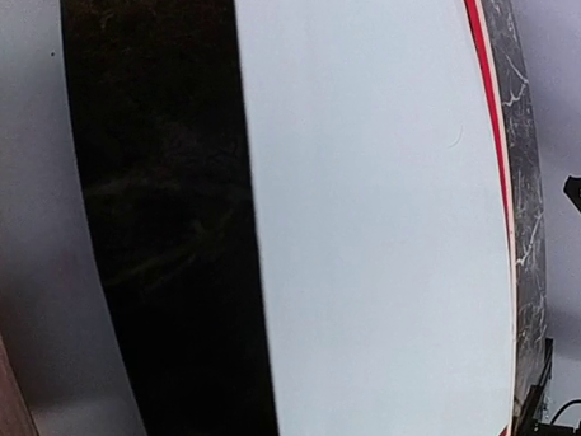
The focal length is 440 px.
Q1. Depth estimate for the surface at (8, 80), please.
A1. roughly 77 mm

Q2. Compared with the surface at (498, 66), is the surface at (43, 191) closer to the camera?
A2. yep

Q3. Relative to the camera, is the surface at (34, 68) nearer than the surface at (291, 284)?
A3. yep

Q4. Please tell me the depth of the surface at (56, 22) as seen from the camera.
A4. roughly 86 mm

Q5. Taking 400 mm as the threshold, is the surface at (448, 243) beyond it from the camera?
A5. nope

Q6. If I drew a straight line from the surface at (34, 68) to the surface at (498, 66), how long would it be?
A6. roughly 405 mm

